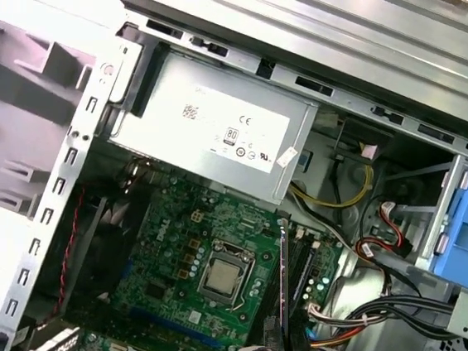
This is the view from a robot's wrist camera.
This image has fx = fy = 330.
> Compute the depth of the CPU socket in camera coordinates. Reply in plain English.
Around 372 mm.
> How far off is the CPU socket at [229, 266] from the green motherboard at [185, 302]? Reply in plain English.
It's about 66 mm.
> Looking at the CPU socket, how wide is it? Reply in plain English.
Just about 47 mm.
